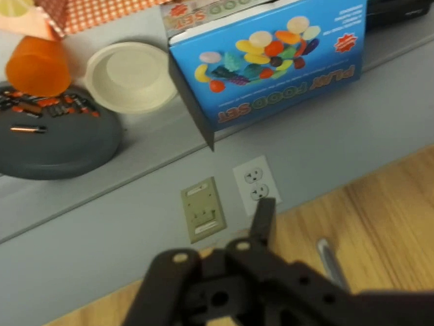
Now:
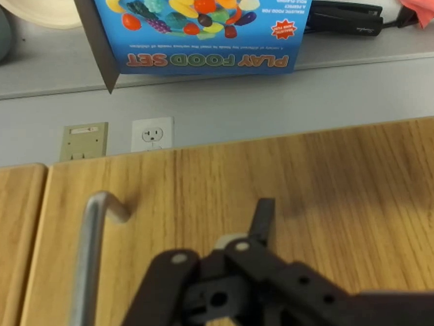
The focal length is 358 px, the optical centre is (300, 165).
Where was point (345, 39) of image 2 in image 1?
[396, 28]
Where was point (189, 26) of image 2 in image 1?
[264, 71]
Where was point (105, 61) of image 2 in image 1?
[202, 125]
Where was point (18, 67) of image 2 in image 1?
[128, 153]
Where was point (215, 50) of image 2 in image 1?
[289, 83]
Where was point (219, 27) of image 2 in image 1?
[289, 63]
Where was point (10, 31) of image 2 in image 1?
[117, 126]
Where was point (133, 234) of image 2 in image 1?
[346, 266]
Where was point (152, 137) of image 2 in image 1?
[254, 177]
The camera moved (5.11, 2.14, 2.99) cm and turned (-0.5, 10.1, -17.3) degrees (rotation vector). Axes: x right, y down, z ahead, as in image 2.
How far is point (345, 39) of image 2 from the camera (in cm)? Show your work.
Same point in image 1: (396, 28)
Lens distortion: small
Corrected for the turn = (396, 28) rotated by (0.5, -10.1, 17.3) degrees = (367, 54)
Disparity in x = 367 - 345 = 22 px
Pixels from centre = 367 - 300 = 67 px
Depth = (focal length * move right - pixels from centre * move ahead) / disparity = (358 * 5.11 - 67 * 2.99) / 22 = (1829.38 - 200.33) / 22 = 1629.05 / 22 = 74.0 cm
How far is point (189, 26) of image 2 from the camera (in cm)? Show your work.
Same point in image 1: (264, 71)
Lens distortion: small
Corrected for the turn = (264, 71) rotated by (0.5, -10.1, 17.3) degrees = (231, 49)
Disparity in x = 231 - 189 = 42 px
Pixels from centre = 231 - 300 = -69 px
Depth = (focal length * move right - pixels from centre * move ahead) / disparity = (358 * 5.11 - (-69) * 2.99) / 42 = (1829.38 - (-206.31)) / 42 = 2035.69 / 42 = 48.5 cm
